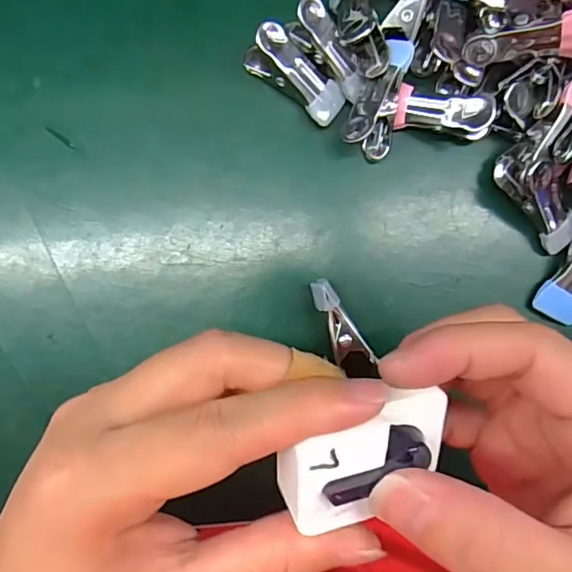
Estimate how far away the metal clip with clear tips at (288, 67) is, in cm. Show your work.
Edges: (254, 36), (344, 105)
True size ≈ 5.3 cm
Size in the image = sqrt((344 - 254)^2 + (105 - 36)^2) = 113 px
Focal length ≈ 540 px
Depth = focal length * true size / size in the image = 540 * 5.3 / 113 = 25.3 cm
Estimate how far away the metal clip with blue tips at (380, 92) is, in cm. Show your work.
Edges: (398, 37), (367, 161)
True size ≈ 5.8 cm
Size in the image = sqrt((398 - 367)^2 + (161 - 37)^2) = 128 px
Depth = focal length * true size / size in the image = 540 * 5.8 / 128 = 24.5 cm
